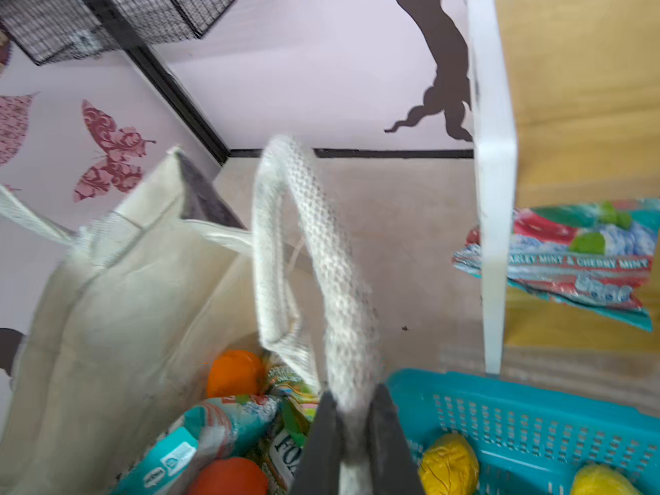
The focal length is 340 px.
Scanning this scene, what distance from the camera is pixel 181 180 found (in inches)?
10.69

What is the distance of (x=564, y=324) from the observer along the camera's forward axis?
0.785 ft

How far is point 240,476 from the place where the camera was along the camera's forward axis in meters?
0.314

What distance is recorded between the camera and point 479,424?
0.328m

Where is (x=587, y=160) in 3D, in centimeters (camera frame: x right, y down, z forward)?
(9.1, -2.9, 11.1)

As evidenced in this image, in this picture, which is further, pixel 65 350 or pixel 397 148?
pixel 397 148

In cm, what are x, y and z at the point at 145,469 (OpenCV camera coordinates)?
(-14.2, 16.0, 29.5)

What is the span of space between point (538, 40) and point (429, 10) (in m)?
0.362

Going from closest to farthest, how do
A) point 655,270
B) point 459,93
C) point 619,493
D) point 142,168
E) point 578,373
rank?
point 655,270 → point 619,493 → point 578,373 → point 459,93 → point 142,168

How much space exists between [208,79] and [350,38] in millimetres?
341

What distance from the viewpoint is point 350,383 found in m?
0.086

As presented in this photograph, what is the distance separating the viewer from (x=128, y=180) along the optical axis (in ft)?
2.370

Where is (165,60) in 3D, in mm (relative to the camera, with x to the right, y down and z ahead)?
(-340, -367, 701)

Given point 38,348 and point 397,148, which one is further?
point 397,148

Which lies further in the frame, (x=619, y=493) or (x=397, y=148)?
(x=397, y=148)

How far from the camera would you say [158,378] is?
0.365 m

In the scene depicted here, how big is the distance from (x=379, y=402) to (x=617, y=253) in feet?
0.768

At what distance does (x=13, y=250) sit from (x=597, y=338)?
788 mm

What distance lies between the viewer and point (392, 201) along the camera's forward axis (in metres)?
0.571

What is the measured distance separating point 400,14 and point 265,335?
47.8 centimetres

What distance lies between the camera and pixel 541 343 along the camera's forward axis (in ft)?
0.790

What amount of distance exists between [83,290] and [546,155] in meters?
0.300

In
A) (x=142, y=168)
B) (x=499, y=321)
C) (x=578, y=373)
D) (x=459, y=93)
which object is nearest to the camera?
(x=499, y=321)
